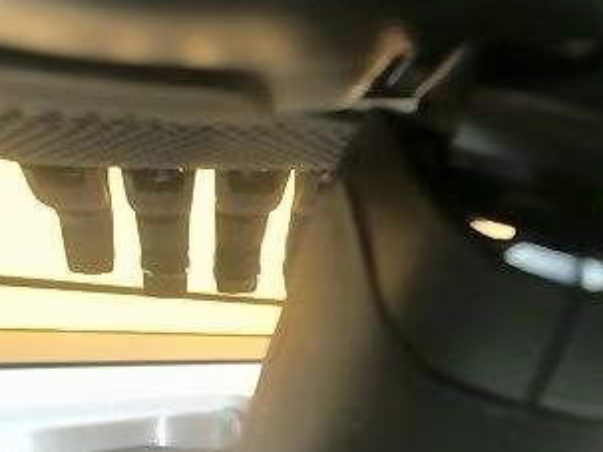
1. Is it more than 0.11 m from the camera to pixel (504, 297)? Yes or no?
no
2. What's the z-distance of pixel (582, 88) from the camera? Report lengths in metres.
0.058 m
3. How far does pixel (582, 88) sit from pixel (504, 297)? Report lengths in metres.
0.020 m
4. Let me know the depth of pixel (164, 106). Report lengths in metres.
0.067 m
